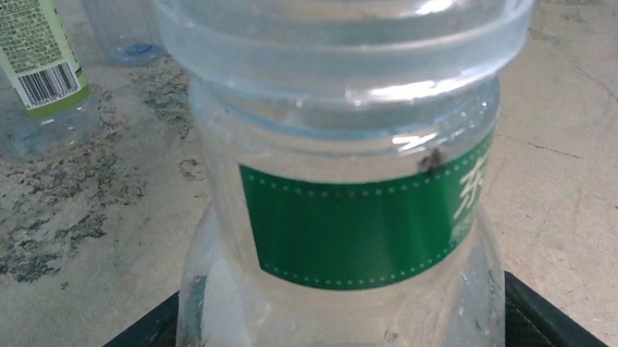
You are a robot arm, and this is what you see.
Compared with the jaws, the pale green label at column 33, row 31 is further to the left in the image.
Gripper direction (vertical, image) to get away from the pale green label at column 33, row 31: down.
